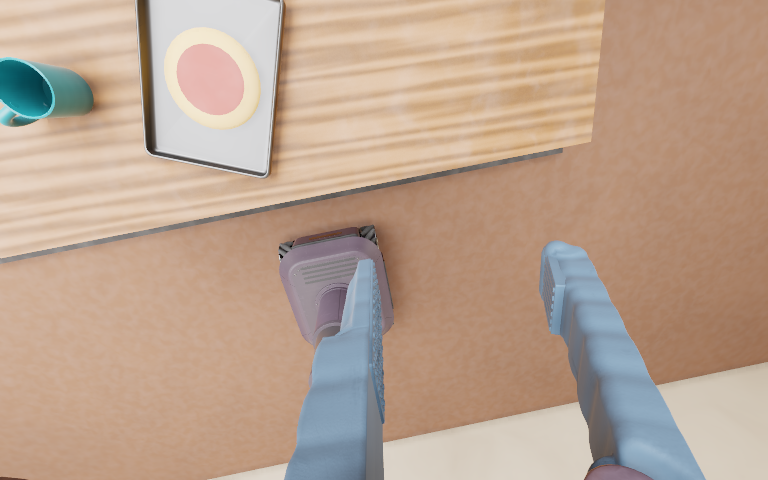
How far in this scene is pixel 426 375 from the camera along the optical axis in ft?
5.67

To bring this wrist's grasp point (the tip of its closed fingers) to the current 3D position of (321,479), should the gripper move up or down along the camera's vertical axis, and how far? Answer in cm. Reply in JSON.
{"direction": "down", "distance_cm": 3.4}

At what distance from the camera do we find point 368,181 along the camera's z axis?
45.5cm

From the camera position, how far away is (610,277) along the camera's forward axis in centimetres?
157.2

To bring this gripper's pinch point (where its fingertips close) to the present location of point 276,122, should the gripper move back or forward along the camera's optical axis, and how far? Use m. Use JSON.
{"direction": "forward", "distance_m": 0.210}

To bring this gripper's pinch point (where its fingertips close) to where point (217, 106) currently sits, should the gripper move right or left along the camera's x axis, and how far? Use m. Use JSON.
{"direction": "left", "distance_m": 0.212}

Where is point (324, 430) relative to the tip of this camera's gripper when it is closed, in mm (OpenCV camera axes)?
(-14, 29, -113)

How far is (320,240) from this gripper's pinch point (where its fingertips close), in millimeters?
1021

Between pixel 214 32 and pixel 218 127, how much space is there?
0.11m

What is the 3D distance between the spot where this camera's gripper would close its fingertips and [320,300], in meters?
1.06

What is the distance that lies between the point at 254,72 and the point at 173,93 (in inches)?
4.20

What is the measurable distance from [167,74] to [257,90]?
107 mm

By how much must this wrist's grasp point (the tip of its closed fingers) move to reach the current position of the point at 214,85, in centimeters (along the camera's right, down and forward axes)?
(-21.0, -22.3, 17.4)

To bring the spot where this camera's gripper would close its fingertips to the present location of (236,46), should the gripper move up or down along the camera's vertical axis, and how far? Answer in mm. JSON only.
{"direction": "up", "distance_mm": 266}

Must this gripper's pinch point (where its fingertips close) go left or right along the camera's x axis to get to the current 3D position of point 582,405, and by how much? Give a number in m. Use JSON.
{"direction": "right", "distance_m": 0.080}

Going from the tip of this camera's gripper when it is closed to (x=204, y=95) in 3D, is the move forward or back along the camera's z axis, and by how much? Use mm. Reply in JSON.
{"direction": "forward", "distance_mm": 177}

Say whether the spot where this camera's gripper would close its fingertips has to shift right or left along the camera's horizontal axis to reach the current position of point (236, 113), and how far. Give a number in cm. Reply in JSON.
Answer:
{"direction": "left", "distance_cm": 19.1}

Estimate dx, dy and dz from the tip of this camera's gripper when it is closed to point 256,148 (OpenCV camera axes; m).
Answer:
(-0.175, -0.156, 0.217)

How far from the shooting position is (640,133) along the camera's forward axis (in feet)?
4.21

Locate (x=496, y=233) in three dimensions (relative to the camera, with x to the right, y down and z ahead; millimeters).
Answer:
(533, -31, 1409)
